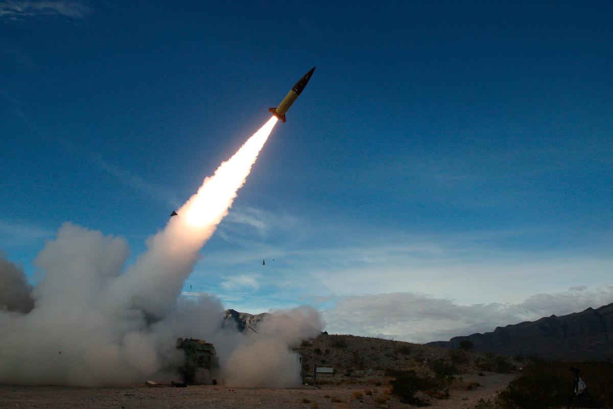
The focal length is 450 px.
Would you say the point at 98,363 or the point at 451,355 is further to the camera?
the point at 451,355

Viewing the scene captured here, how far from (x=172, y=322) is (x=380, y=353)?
83.9 feet

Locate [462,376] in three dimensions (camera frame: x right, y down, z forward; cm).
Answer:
(1286, 1417, 3741)

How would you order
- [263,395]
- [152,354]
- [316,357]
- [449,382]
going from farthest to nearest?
[316,357] > [449,382] > [152,354] > [263,395]

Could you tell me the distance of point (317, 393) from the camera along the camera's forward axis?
2056 centimetres

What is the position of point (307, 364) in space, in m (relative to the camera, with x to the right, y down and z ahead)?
(0.07, 14.79, 41.78)

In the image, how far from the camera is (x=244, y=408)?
1441cm

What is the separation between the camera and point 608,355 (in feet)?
257

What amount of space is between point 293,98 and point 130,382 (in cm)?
1655

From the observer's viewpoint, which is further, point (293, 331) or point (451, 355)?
point (451, 355)

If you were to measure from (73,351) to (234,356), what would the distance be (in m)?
8.91

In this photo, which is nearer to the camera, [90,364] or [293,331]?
[90,364]

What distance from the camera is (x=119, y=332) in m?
24.4

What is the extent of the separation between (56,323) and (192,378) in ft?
25.1

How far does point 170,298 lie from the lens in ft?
88.0

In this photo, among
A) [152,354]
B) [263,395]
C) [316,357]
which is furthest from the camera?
[316,357]

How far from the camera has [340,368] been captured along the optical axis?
40031 mm

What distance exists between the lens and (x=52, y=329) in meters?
22.7

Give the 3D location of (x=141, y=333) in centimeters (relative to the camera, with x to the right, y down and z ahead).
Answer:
(-907, 705, 2483)

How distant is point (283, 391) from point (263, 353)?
17.1 ft

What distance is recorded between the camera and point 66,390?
59.9 ft

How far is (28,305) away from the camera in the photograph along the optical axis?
90.8 feet

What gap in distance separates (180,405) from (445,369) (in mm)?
27533
